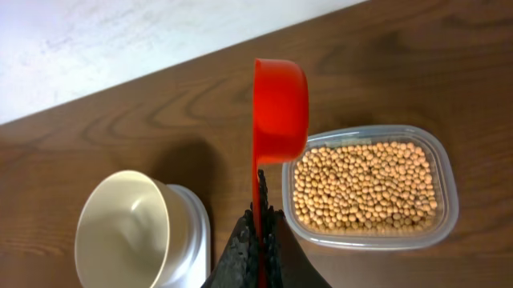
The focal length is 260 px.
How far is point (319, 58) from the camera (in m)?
0.393
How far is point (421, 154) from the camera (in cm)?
25.5
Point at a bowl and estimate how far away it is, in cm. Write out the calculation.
Pixel: (364, 135)
Opposite edges: (370, 125), (370, 249)
Span in pixels = 249 - 125 = 124 px
Real span: about 12.2 cm
Distance = focal length * real span / span in pixels = 260 * 12.2 / 124 = 25.6 cm
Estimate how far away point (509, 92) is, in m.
0.288
